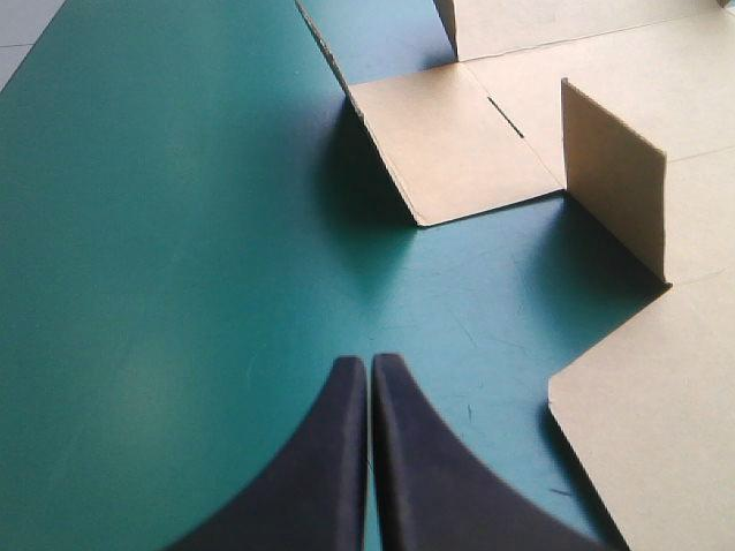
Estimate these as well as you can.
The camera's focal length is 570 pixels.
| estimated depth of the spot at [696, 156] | 0.40 m. |
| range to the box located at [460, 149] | 0.42 m. |
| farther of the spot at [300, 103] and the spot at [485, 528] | The spot at [300, 103]. |
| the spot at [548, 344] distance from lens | 0.31 m. |
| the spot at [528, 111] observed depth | 0.45 m. |
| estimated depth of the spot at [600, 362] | 0.30 m. |
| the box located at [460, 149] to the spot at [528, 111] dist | 0.07 m. |
